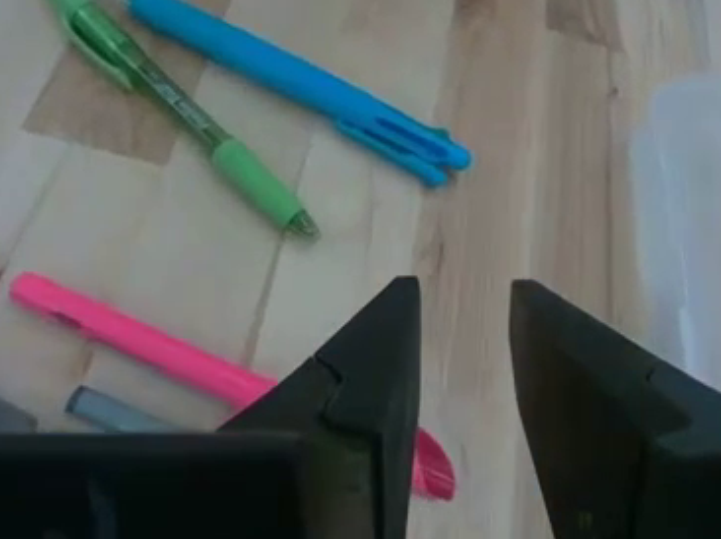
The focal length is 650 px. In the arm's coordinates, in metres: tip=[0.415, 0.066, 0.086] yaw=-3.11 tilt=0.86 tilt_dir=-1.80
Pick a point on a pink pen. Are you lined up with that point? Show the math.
Pink pen: pixel (148, 341)
Spot straight below the gripper: (348, 398)
Offset right in the picture ≈ -0.059 m
Offset up in the picture ≈ 0.012 m
Picture right, in the arm's axes = (cos(yaw), sin(yaw)) = (cos(-3.11), sin(-3.11)) = (-1.000, -0.032)
Picture up, in the arm's axes = (-sin(yaw), cos(yaw)) = (0.032, -1.000)
Move = offset right × picture right + offset up × picture up = -0.059 × (-1.000, -0.032) + 0.012 × (0.032, -1.000) = (0.059, -0.010) m
Target = tip + move = (0.415, 0.066) + (0.059, -0.010) = (0.474, 0.056) m
Distance to move = √(0.059² + (-0.010)²) = 0.060 m
Lined up (within 0.02 m)? 0.060 ≥ 0.02, so no
